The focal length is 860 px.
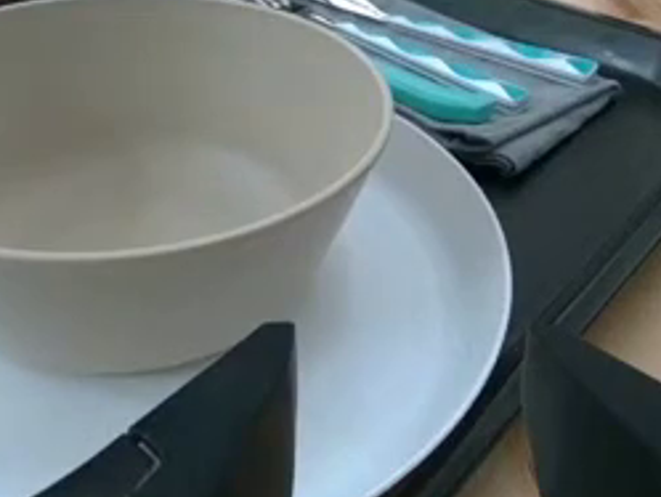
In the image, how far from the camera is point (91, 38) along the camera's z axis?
318 millimetres

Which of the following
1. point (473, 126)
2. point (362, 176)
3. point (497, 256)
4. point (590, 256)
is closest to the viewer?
point (362, 176)

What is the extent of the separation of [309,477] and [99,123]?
17.1 cm

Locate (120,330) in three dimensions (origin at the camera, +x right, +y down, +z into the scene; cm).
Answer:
(-5.5, 2.1, 22.6)

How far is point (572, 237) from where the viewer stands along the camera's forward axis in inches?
13.10

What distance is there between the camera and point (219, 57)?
32.4 centimetres

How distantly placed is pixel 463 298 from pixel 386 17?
0.789 ft

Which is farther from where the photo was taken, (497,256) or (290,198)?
(290,198)

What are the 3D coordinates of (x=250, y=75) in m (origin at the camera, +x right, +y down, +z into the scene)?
(-0.030, -0.065, 0.322)

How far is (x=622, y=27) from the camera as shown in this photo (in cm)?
46.3

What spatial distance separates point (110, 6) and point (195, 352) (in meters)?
0.146

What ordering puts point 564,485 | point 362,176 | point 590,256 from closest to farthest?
1. point 564,485
2. point 362,176
3. point 590,256

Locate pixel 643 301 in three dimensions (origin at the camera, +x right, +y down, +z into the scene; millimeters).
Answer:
(114, 19, 314)

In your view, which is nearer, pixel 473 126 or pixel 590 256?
pixel 590 256

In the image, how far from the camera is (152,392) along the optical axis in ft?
0.839

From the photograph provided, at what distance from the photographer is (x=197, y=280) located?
0.215 meters

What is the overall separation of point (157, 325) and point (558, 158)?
0.721 feet

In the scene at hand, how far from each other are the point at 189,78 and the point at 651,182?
0.200m

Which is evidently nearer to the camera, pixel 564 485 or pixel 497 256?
pixel 564 485

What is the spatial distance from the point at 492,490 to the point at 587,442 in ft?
0.553

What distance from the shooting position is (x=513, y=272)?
31.5 cm

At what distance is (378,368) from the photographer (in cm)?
26.5

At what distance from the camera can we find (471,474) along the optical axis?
0.746 ft
